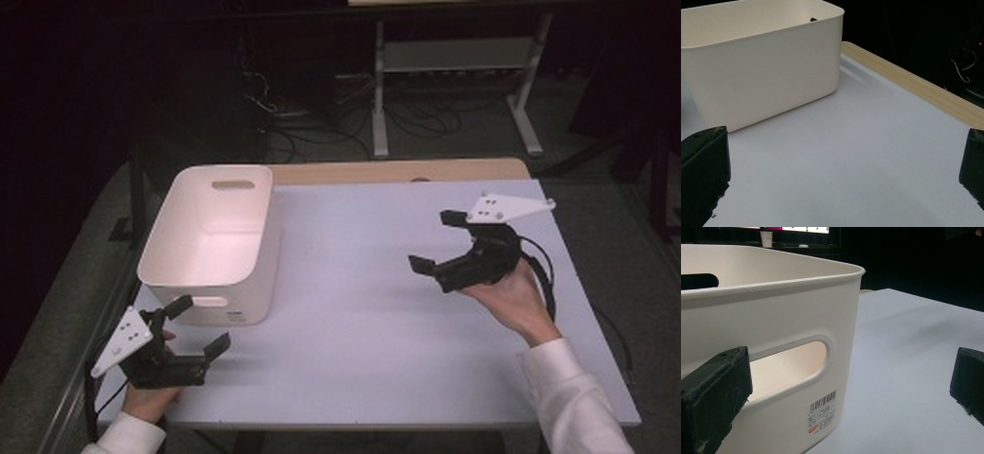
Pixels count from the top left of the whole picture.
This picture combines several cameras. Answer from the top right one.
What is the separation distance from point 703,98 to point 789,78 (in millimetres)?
126

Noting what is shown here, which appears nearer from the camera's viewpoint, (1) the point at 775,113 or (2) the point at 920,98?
(1) the point at 775,113

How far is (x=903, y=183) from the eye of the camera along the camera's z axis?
0.29m

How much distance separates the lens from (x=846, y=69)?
0.52 meters

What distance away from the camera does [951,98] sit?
0.46 metres

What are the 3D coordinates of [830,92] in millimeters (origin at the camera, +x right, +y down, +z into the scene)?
(-5, -38, 440)

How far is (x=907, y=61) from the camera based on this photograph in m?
1.48

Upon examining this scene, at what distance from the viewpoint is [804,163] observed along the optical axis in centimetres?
32.1

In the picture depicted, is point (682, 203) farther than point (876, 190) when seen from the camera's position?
No

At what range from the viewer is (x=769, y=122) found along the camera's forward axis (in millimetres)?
389

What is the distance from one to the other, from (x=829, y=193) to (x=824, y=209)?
0.02 metres

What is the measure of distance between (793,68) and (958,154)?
264 mm

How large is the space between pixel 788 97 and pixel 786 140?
73 millimetres

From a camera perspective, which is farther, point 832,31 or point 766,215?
point 832,31

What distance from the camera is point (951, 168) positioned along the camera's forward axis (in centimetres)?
31.1

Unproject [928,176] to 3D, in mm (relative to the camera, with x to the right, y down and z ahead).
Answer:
(120, 79, 302)

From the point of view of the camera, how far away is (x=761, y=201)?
27.6 centimetres
